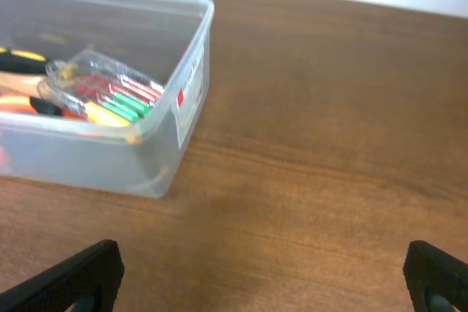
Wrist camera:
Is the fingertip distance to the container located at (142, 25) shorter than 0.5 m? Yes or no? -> yes
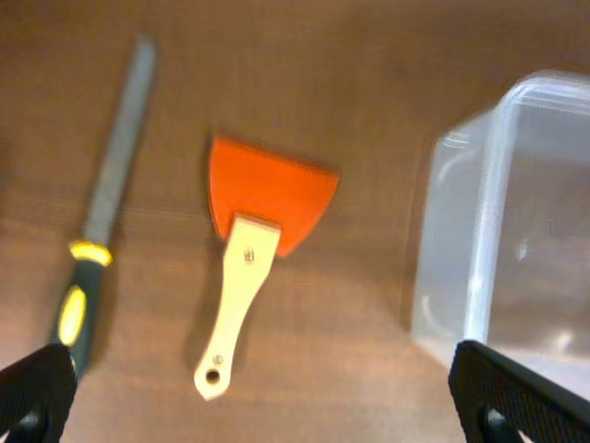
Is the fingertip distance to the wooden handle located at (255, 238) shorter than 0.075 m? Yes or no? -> no
